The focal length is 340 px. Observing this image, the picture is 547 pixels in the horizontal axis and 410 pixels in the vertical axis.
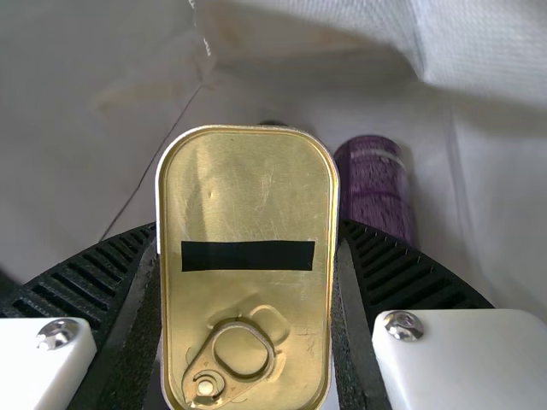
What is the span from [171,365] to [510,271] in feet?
0.734

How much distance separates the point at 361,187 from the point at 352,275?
0.135m

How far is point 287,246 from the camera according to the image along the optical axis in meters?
0.103

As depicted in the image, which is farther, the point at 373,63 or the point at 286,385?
the point at 373,63

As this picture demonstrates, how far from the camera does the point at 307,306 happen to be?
0.342ft

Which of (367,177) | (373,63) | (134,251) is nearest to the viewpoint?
(134,251)

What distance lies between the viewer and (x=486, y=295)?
21.7cm

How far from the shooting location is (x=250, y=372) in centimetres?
10.3

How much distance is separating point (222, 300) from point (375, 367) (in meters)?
0.054

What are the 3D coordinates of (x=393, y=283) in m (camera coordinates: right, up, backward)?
(0.029, -0.019, -0.081)

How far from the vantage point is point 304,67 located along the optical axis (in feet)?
1.315

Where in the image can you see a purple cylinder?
(376, 183)

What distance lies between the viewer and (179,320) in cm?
10.1

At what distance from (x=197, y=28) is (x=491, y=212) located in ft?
1.124

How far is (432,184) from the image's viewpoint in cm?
27.5

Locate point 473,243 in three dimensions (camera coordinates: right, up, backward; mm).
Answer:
(142, -28, -238)

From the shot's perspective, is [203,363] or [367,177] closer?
[203,363]

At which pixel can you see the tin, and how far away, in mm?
(248,196), 101 mm

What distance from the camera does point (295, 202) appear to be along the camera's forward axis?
0.336 feet
